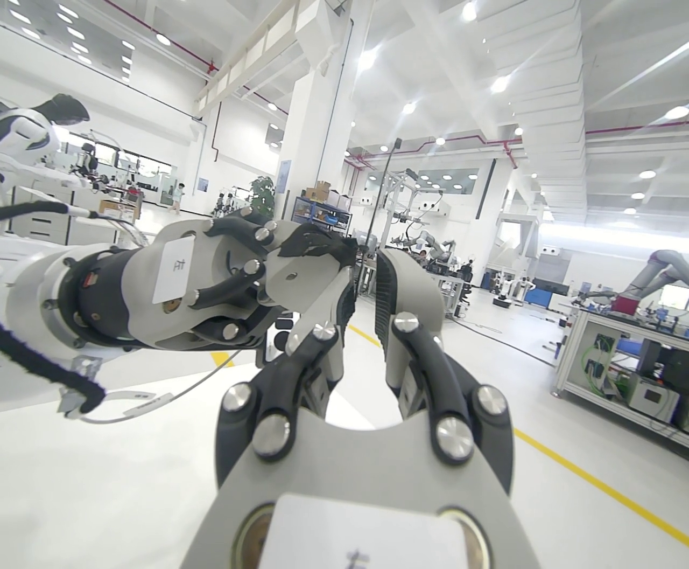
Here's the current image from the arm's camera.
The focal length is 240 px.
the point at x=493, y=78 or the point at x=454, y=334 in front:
the point at x=454, y=334
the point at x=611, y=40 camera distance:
3.64 meters
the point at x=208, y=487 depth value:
0.32 meters
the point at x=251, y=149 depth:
7.48 meters
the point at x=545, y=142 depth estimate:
5.05 meters
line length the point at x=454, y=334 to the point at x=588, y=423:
1.69 meters
